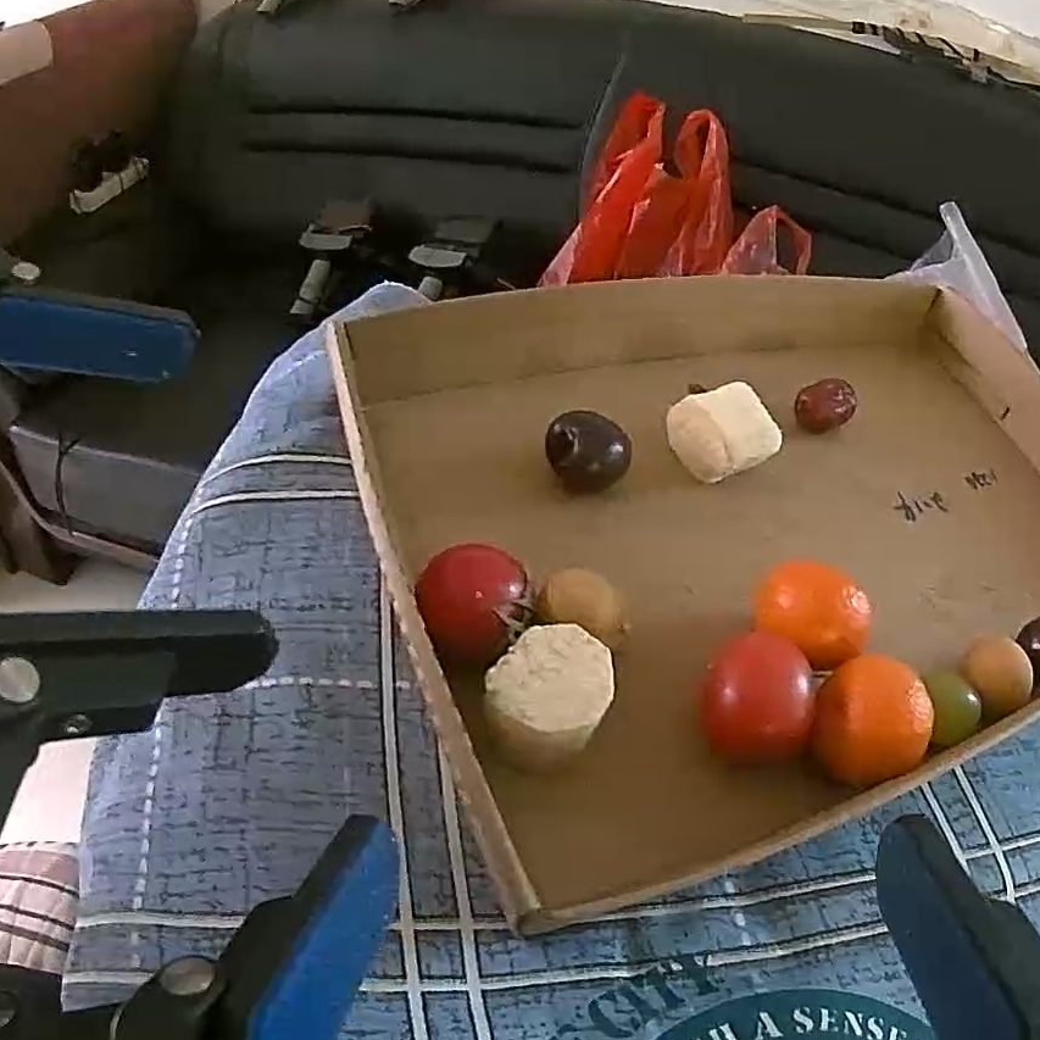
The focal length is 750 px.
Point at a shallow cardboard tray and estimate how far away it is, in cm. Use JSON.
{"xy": [971, 496], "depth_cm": 28.9}
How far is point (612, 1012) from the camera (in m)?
0.161
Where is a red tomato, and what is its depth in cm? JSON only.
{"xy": [761, 678], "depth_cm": 18.7}
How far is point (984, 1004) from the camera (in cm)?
7.3
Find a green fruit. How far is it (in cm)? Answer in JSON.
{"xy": [957, 705], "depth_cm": 20.8}
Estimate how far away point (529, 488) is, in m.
0.244
